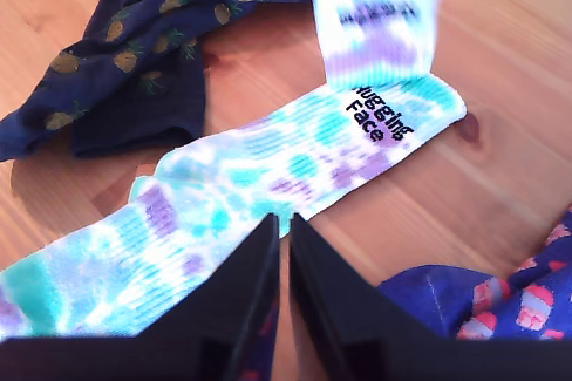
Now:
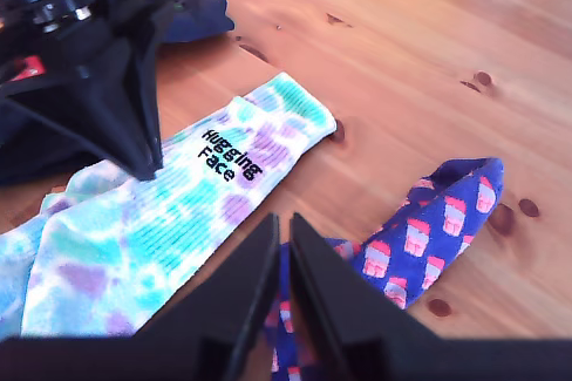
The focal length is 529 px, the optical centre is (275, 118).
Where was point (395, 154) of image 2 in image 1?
[542, 163]
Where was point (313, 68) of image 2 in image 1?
[441, 45]
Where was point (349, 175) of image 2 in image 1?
[485, 185]
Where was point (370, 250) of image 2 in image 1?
[529, 297]
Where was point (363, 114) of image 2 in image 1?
[503, 108]
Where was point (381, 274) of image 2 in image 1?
[538, 327]
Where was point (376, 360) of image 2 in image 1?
on the gripper
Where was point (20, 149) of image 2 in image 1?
[104, 117]
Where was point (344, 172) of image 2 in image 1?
[478, 181]
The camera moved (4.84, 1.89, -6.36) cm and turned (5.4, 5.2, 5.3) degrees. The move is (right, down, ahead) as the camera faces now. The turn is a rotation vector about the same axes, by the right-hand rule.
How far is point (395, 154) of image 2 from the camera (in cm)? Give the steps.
Same point in image 1: (542, 163)
Lens distortion: small
With the camera's turn undone = (542, 163) rotated by (-5.4, -5.2, -5.3) degrees = (492, 189)
Parallax in x = 492 - 395 = 97 px
Pixels from centre = 492 - 275 = 217 px
Depth = (focal length * move right - pixels from centre * move ahead) / parallax = (529 * 4.84 - 217 * (-6.36)) / 97 = (2560.36 - (-1380.12)) / 97 = 3940.48 / 97 = 40.6 cm
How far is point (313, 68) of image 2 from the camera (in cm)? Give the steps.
Same point in image 1: (441, 45)
Lens distortion: small
With the camera's turn undone = (441, 45) rotated by (-5.4, -5.2, -5.3) degrees = (383, 84)
Parallax in x = 383 - 313 = 70 px
Pixels from centre = 383 - 275 = 108 px
Depth = (focal length * move right - pixels from centre * move ahead) / parallax = (529 * 4.84 - 108 * (-6.36)) / 70 = (2560.36 - (-686.88)) / 70 = 3247.24 / 70 = 46.4 cm
